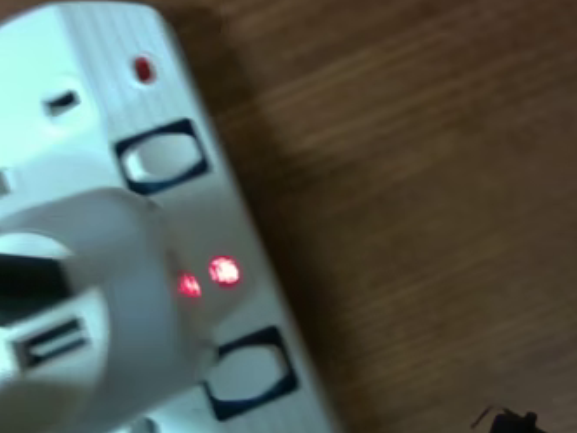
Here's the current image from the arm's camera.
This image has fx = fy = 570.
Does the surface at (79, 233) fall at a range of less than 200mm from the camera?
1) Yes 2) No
1
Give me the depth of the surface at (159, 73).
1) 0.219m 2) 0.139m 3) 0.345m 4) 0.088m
2
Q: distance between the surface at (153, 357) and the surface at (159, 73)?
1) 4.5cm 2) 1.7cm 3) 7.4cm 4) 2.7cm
3
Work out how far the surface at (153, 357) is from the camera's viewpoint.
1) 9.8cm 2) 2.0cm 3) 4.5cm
1
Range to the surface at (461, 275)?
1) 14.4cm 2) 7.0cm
1
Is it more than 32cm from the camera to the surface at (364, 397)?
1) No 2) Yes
1
